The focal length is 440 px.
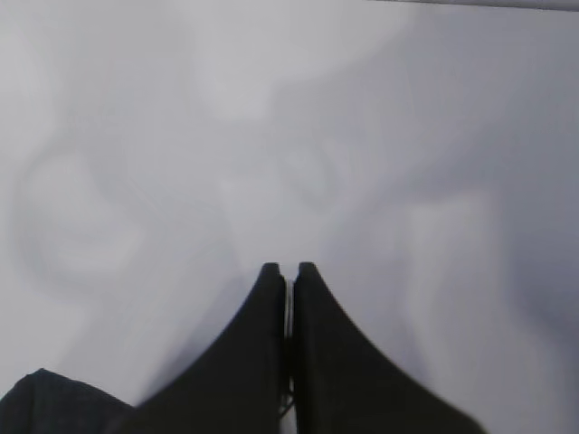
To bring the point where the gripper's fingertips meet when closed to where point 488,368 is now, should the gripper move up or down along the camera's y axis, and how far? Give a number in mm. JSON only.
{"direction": "down", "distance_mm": 43}

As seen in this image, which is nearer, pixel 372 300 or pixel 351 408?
pixel 351 408

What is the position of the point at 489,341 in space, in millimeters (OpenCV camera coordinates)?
(82, 58, 186)

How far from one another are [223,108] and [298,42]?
5.6cm

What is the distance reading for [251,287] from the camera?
0.710 feet

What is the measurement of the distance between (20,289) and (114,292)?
58 mm

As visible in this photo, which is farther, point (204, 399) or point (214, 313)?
point (214, 313)

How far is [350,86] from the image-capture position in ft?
0.776

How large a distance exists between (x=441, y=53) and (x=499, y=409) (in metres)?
0.167

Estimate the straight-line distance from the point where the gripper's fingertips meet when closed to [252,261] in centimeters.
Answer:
10.1

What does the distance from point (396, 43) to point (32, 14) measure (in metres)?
0.248

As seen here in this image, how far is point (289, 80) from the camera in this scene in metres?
0.246

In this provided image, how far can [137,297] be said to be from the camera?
0.229 m

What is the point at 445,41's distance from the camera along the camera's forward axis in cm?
23.1

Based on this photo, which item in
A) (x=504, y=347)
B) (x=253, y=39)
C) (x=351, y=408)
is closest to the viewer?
(x=351, y=408)

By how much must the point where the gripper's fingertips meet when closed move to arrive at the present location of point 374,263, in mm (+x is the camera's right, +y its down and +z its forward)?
(39, 4, 85)

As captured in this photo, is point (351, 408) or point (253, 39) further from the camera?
point (253, 39)

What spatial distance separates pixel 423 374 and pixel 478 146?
106mm

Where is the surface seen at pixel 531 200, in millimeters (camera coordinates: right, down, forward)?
(106, 0, 198)

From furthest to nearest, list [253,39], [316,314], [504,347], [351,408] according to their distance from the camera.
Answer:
[253,39]
[504,347]
[316,314]
[351,408]

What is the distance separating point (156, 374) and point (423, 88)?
193mm

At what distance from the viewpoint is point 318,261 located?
21.2cm

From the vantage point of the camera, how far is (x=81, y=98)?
0.275 m

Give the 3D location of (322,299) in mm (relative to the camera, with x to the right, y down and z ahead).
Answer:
(7, 21, 96)

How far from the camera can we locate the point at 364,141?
0.739 feet

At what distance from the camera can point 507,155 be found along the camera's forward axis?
0.677 ft

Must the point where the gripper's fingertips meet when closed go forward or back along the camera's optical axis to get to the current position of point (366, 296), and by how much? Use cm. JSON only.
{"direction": "forward", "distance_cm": 8.1}
